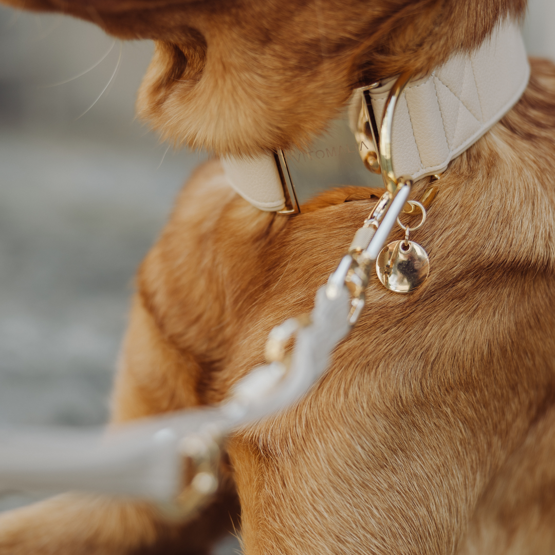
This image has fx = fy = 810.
<question>How about the hanging pendant seen at (403, 260), does it exceed 10 mm across?</question>
<answer>Yes</answer>
<question>depth of the dog collar seen at (415, 129)</question>
<answer>329 mm</answer>
<question>What distance separates the hanging pendant seen at (403, 260) from the camera?</question>
<answer>337 mm</answer>
